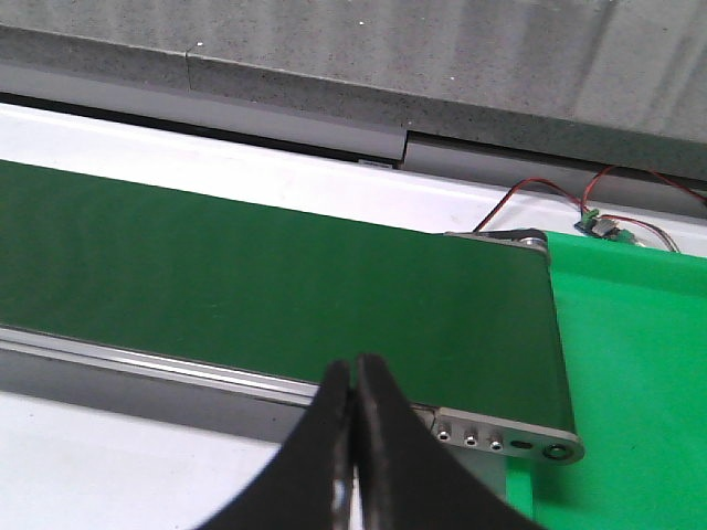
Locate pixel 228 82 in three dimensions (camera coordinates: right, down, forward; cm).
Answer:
(-12.0, -16.7, 53.7)

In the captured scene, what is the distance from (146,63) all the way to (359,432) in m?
0.54

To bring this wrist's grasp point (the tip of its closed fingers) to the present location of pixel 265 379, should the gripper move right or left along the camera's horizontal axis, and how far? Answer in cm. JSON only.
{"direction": "left", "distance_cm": 5.0}

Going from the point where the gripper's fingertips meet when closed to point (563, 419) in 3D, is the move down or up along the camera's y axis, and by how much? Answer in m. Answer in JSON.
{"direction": "down", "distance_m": 0.059}

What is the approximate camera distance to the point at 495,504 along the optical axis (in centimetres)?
6.4

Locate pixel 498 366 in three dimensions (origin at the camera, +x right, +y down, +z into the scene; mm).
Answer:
(88, 67, 322)

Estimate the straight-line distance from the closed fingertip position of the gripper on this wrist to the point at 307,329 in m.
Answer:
0.22

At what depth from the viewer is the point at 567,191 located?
0.57 m

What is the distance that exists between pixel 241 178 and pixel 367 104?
14.5 cm

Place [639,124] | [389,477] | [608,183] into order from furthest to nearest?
[608,183]
[639,124]
[389,477]

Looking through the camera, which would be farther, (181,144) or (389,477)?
(181,144)

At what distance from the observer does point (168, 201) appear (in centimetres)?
40.5

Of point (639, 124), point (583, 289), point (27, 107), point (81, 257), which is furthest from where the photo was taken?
point (27, 107)

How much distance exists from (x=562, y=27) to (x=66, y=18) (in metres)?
0.58

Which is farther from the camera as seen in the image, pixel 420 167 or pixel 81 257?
pixel 420 167

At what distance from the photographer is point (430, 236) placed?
0.40 metres

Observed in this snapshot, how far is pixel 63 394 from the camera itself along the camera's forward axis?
1.139 ft

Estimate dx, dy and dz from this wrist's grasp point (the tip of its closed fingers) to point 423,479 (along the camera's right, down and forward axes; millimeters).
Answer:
(6, -3, -47)

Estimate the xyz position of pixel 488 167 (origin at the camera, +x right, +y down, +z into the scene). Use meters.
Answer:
(0.145, -0.089, 0.571)

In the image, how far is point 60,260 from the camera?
35.2 centimetres

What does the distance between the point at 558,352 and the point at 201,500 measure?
228mm

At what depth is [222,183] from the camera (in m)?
0.54

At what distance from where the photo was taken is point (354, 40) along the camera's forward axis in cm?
59.8

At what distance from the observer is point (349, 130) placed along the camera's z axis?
56.9cm

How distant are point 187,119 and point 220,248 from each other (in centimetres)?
27.0

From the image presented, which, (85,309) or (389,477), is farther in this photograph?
(85,309)

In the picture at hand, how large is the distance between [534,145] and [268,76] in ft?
0.87
